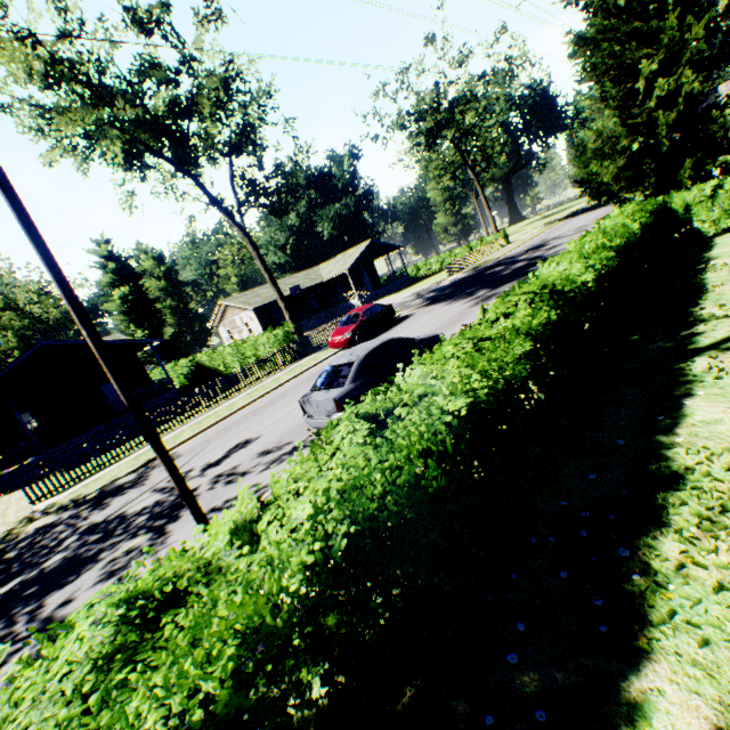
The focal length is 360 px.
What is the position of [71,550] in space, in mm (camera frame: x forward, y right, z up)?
(8820, -7098, -4479)

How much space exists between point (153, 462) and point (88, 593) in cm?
752

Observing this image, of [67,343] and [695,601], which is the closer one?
[695,601]

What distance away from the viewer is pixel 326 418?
8.66 m

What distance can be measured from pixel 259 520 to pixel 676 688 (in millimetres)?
3198

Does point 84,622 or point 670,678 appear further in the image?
point 670,678

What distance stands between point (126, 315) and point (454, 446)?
237 ft

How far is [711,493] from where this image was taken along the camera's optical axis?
372 centimetres

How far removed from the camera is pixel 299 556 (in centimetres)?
227

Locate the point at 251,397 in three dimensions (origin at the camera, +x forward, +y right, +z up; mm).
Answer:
(17312, -5383, -1542)

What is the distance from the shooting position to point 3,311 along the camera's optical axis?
2554 inches

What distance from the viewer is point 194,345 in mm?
69562

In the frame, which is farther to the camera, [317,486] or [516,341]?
[516,341]

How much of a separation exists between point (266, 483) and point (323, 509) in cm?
613

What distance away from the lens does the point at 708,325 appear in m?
7.04

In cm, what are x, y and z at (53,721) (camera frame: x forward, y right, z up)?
(182, -156, -178)

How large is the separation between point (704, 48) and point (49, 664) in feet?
75.2

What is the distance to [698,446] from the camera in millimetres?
4402

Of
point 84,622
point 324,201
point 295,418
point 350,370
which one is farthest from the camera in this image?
point 324,201

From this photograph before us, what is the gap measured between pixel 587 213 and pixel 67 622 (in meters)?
51.3

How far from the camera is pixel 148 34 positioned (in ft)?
50.4

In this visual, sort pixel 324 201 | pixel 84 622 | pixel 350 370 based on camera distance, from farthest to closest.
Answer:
pixel 324 201 > pixel 350 370 > pixel 84 622

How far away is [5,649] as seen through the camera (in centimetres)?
222
